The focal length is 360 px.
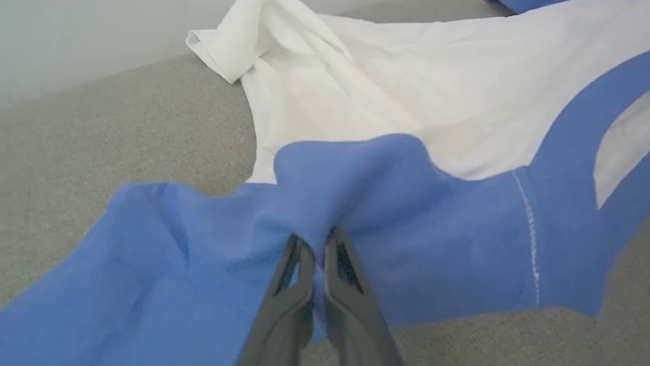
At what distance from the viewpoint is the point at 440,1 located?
0.46 meters

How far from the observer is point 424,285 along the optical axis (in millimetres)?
114

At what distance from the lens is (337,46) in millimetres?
298

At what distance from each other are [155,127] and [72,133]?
70mm

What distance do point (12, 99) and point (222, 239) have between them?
1.509ft

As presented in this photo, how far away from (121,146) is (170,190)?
10.6 centimetres

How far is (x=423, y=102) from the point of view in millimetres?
285

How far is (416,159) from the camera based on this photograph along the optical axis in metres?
0.12

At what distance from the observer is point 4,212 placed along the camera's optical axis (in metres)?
0.24

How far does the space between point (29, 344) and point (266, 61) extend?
0.826ft

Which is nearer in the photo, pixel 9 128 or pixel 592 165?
pixel 592 165

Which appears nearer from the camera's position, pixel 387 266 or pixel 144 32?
pixel 387 266

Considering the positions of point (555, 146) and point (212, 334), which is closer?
point (555, 146)

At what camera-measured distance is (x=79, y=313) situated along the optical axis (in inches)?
6.89

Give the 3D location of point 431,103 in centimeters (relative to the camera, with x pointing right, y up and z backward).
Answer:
(8.2, 6.1, -28.3)

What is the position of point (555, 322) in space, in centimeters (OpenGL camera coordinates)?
(12.5, -7.6, -19.3)

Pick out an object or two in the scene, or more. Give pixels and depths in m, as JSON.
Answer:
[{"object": "garment", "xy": [422, 225], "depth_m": 0.121}]

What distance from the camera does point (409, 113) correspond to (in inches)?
10.73
